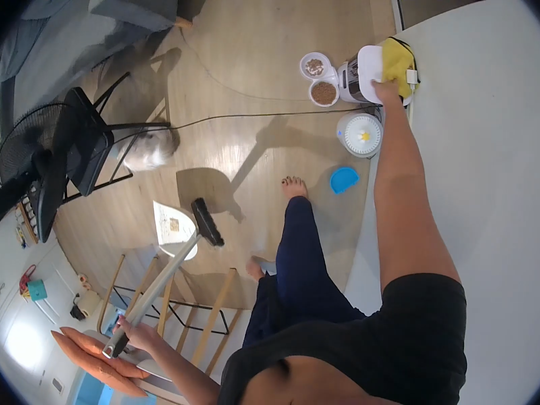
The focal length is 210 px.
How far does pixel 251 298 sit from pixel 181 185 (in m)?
0.937

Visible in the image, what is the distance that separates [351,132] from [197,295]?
1580 mm

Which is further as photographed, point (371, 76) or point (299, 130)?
point (299, 130)

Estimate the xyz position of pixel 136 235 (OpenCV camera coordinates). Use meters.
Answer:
(-1.009, 0.245, 1.319)

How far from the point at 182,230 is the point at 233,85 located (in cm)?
71.9

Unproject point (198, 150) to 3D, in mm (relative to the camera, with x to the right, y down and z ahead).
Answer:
(-360, -265, 985)

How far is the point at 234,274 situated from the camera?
4.418 ft

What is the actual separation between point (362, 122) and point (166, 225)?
994 mm

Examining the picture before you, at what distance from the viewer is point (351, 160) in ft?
2.983

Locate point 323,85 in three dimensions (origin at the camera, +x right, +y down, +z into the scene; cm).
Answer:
(22.7, -50.4, 76.9)

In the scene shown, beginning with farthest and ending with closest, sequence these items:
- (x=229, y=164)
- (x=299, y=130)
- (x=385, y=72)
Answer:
(x=229, y=164) > (x=299, y=130) > (x=385, y=72)

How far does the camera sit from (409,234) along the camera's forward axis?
0.640 ft

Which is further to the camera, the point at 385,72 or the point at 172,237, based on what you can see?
the point at 172,237

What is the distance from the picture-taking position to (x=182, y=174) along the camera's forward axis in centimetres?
104.7

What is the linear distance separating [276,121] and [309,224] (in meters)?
0.482

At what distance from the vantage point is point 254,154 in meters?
0.986

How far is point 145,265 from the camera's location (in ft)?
4.747

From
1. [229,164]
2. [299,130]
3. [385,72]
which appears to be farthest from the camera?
[229,164]

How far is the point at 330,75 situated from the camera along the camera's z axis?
2.312ft

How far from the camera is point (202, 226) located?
2.970 ft

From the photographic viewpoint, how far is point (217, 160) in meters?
0.998

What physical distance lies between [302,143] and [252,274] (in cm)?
87.0
